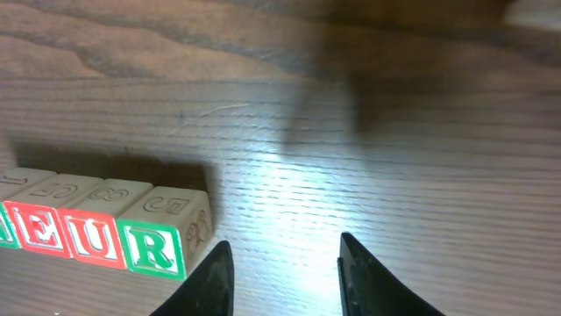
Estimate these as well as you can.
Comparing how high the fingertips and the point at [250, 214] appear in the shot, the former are lower.
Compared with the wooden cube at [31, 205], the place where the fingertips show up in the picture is lower.
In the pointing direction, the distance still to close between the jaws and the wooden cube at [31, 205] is 3.5 cm.
